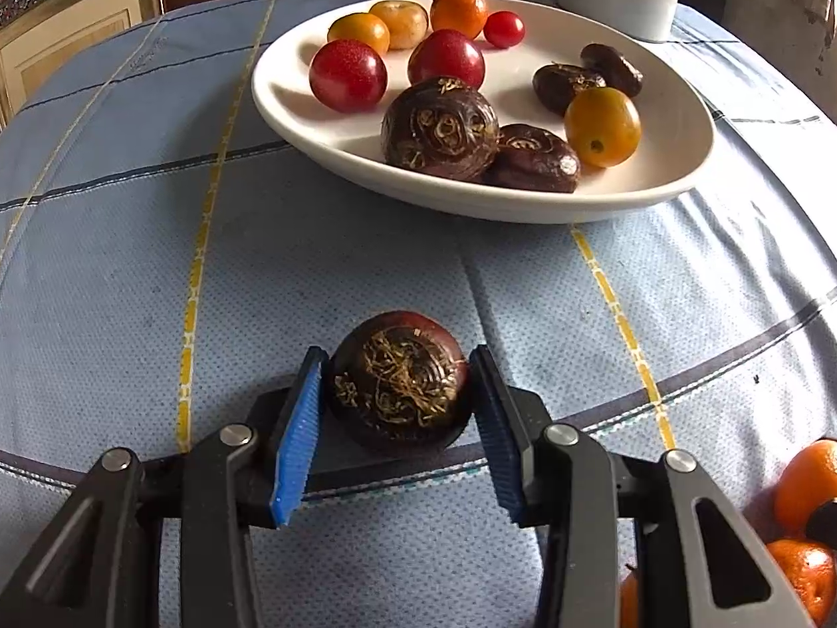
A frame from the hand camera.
Q1. How wide must the gripper open to fit around the dark brown wrinkled round fruit at [397, 397] (millimeters)? Leave out the unit.
A1. 35

Q2. nearer the camera? the dark brown wrinkled round fruit at [397, 397] or the white plate
A2. dark brown wrinkled round fruit

